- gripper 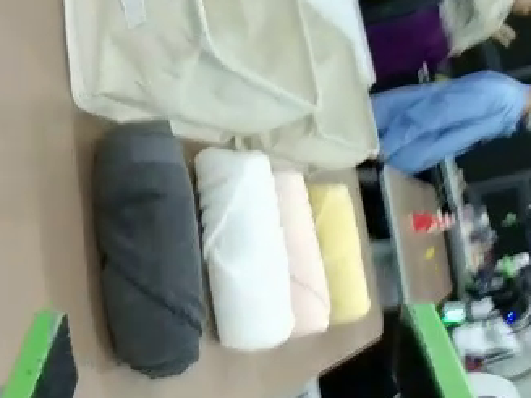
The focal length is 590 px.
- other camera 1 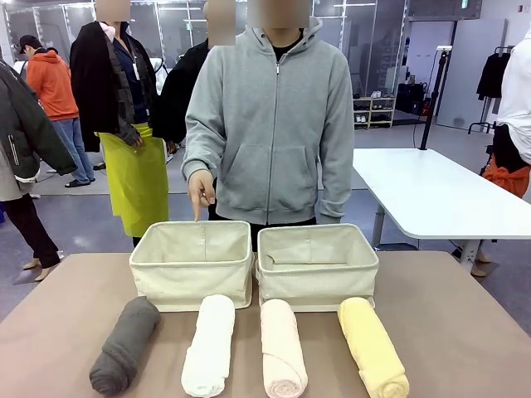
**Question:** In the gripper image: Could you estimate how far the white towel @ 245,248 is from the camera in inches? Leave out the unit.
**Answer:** 23.5

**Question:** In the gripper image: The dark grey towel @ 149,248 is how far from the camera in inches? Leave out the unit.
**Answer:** 17.5

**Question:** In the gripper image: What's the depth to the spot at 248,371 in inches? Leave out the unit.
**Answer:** 26.1

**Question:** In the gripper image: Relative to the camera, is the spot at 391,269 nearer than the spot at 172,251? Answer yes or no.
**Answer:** No

